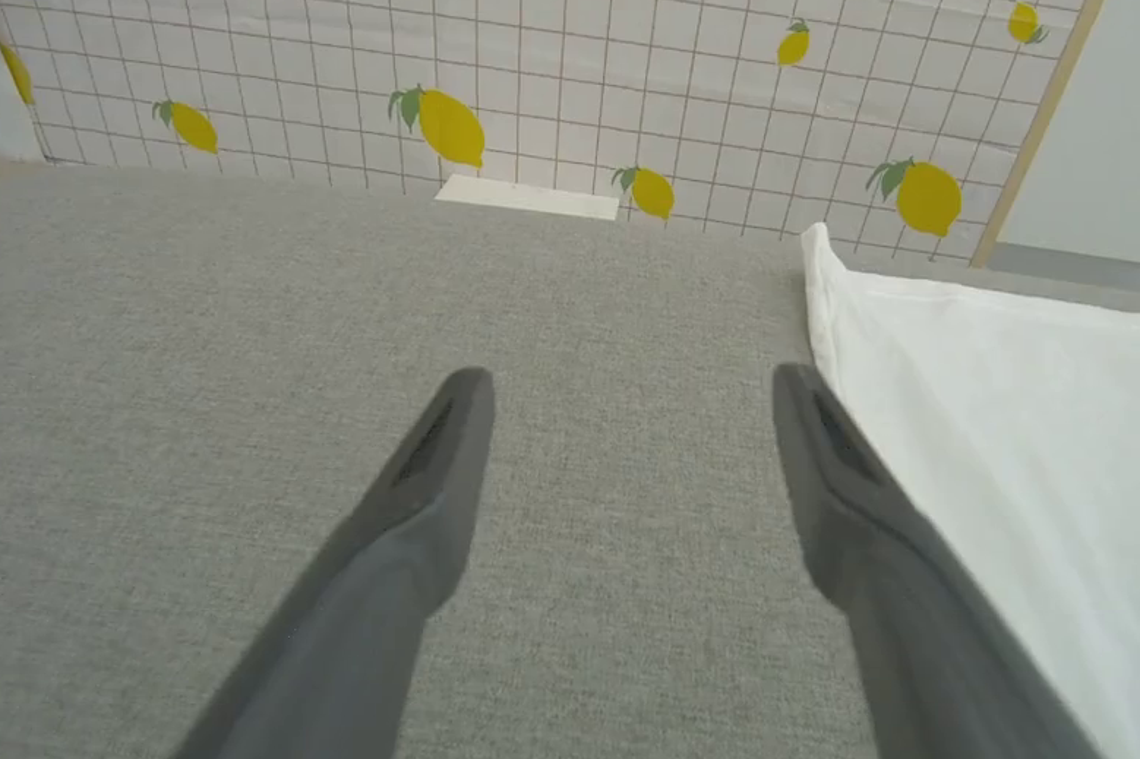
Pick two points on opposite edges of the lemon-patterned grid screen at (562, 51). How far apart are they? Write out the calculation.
True span: about 127.6 cm
Edges: (13, 51), (1074, 51)
Span in pixels = 1074 - 13 = 1061 px
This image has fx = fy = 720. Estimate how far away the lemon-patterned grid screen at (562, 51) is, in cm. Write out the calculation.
Distance = focal length * true span / span in pixels = 720 * 127.6 / 1061 = 86.6 cm
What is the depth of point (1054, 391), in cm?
29.7
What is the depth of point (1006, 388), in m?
0.295
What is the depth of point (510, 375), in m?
0.275
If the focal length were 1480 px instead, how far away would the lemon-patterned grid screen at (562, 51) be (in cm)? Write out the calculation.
Distance = focal length * true span / span in pixels = 1480 * 127.6 / 1061 = 178.0 cm
